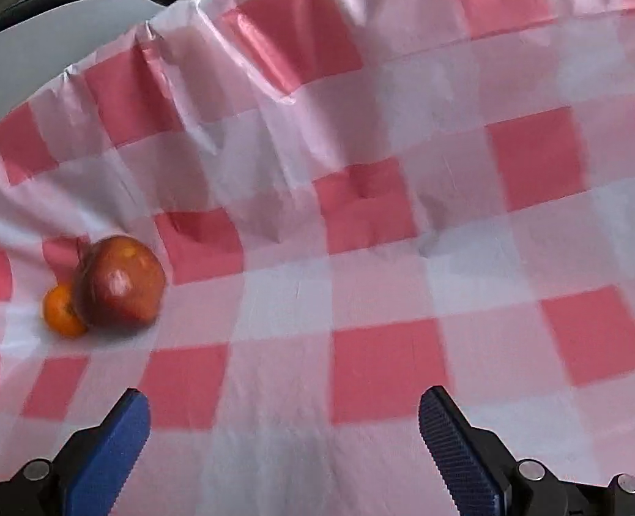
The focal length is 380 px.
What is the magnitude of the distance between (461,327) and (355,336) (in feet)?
0.182

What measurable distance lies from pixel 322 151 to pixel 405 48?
0.253 ft

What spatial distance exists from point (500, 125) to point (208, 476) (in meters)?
0.234

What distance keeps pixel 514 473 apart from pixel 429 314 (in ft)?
0.413

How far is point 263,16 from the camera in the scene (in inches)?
6.28

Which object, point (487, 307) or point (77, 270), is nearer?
point (487, 307)

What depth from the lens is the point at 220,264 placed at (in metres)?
0.255

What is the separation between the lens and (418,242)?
8.72 inches

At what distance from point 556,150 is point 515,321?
0.102m

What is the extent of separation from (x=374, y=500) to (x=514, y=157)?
18.9 centimetres

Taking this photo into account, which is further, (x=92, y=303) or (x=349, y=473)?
(x=92, y=303)

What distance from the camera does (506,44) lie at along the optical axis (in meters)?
0.155

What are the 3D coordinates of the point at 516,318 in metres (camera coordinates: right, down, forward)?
(0.103, 0.029, 0.173)

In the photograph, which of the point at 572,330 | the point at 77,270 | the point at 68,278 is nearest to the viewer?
the point at 572,330

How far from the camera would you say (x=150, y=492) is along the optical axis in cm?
14.0

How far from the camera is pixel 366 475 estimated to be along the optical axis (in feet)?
0.433

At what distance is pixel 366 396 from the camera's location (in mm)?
162

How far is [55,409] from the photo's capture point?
0.192 m

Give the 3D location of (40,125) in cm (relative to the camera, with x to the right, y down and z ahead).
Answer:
(-17.9, -9.3, 18.8)

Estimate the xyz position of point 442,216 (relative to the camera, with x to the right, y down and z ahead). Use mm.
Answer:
(75, -25, 216)

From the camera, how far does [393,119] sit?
194 mm

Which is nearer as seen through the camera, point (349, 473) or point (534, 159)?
point (349, 473)

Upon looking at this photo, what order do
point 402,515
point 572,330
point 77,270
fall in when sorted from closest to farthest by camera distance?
1. point 402,515
2. point 572,330
3. point 77,270
